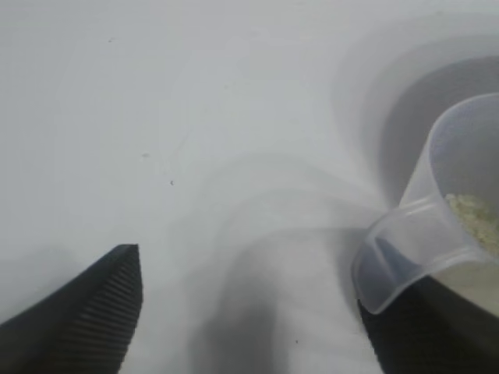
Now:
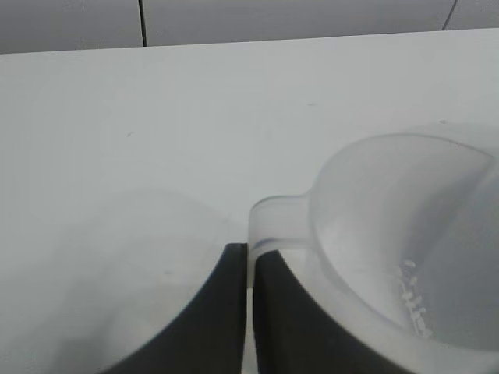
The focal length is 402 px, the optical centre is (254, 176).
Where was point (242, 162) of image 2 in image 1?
[229, 56]
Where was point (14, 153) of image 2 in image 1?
[2, 59]
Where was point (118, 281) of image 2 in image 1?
[103, 163]
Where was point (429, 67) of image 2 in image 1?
out of view
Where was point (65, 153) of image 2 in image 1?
[51, 57]
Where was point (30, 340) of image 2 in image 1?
[21, 212]
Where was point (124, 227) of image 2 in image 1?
[109, 117]
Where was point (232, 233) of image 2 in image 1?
[217, 119]
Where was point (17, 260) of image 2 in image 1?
[7, 148]
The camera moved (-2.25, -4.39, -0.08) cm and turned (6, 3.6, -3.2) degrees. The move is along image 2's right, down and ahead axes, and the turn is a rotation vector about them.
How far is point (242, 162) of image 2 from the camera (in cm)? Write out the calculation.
In image 1: (229, 56)
Lens distortion: small
Corrected for the turn = (229, 56) rotated by (-6, -3.6, 3.2) degrees = (210, 98)
Disparity in y = 98 - 162 = -64 px
Pixels from centre = 98 - 176 = -78 px
Depth = (focal length * move down - pixels from centre * move ahead) / disparity = (402 * (-4.39) - (-78) * (-0.08)) / (-64) = (-1764.78 - 6.24) / (-64) = -1771.02 / (-64) = 27.7 cm
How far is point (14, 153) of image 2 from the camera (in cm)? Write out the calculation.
In image 1: (2, 59)
Lens distortion: small
Corrected for the turn = (2, 59) rotated by (-6, -3.6, 3.2) degrees = (-21, 85)
Disparity in y = 85 - 153 = -68 px
Pixels from centre = 85 - 176 = -91 px
Depth = (focal length * move down - pixels from centre * move ahead) / disparity = (402 * (-4.39) - (-91) * (-0.08)) / (-68) = (-1764.78 - 7.28) / (-68) = -1772.06 / (-68) = 26.1 cm
